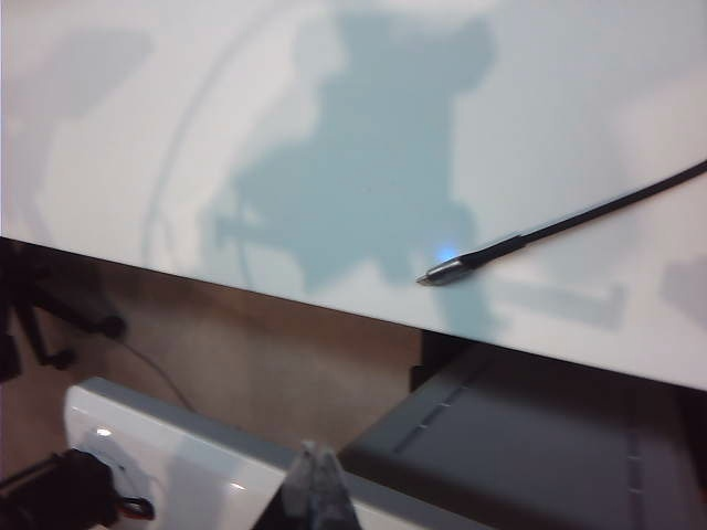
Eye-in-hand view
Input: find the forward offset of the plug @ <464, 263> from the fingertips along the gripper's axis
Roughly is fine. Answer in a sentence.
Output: Along the tool axis, the plug @ <464, 263> sits beyond the tool tip by 125mm.
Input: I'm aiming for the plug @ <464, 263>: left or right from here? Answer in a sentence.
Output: Relative to the end effector, the plug @ <464, 263> falls on the right.
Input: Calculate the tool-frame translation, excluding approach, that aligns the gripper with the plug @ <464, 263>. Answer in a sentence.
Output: To center the plug @ <464, 263> on the tool axis, the gripper moves 52mm to the right and 32mm down.
